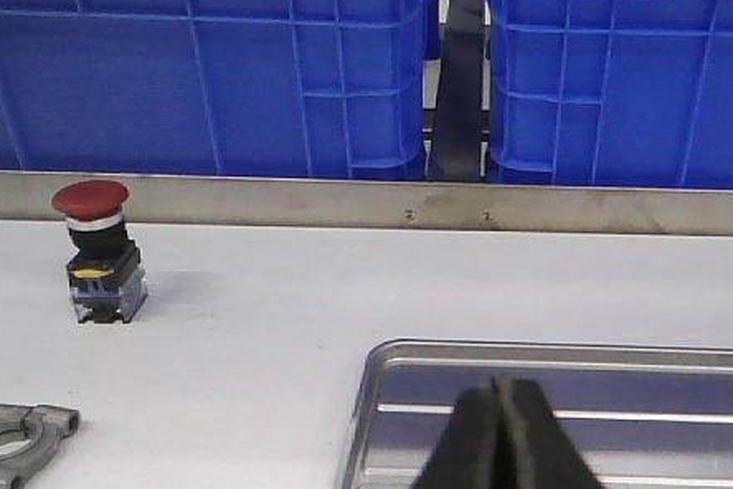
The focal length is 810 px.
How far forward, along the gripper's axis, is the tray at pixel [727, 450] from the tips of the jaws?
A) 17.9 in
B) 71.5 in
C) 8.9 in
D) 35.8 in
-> C)
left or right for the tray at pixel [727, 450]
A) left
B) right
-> B)
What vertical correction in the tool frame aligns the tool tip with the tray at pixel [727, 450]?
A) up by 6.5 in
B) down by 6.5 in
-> B)
